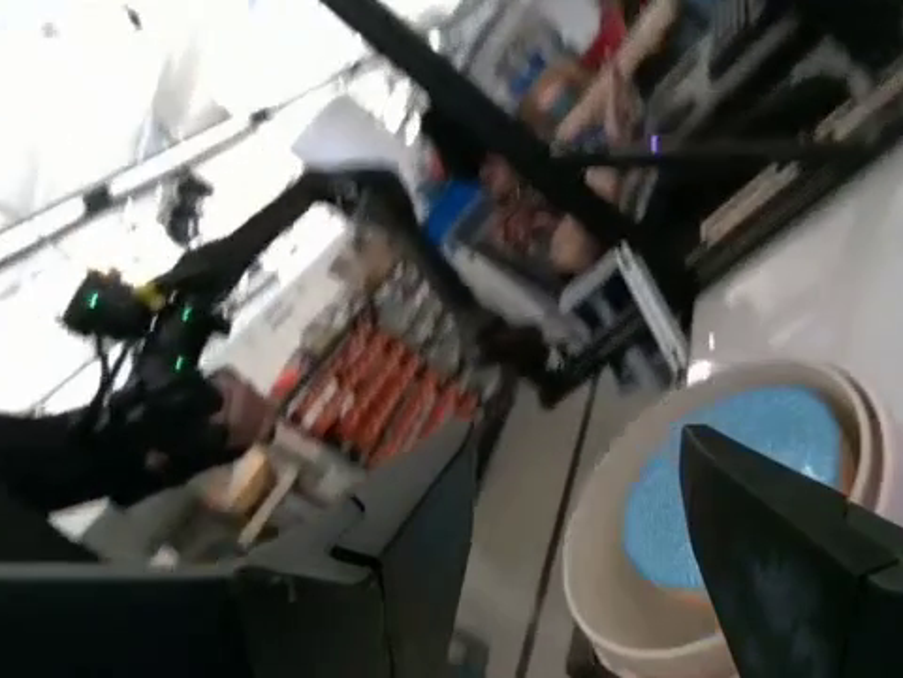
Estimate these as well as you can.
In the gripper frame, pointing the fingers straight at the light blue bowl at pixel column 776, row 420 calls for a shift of 111 mm right and 82 mm down.
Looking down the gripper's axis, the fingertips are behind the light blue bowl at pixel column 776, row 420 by 161 mm.
